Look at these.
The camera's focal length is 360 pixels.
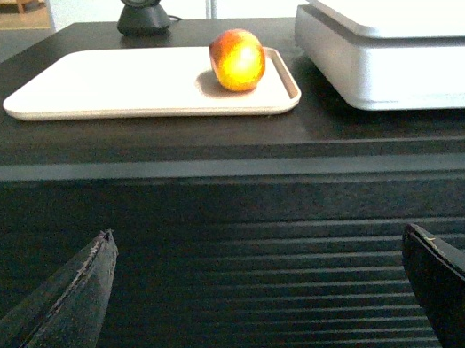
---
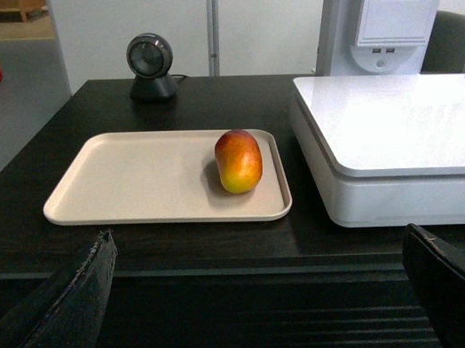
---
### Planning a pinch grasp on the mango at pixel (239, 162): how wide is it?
I'd put it at 2.3 inches.

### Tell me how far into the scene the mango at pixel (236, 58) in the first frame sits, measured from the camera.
About 14.8 inches.

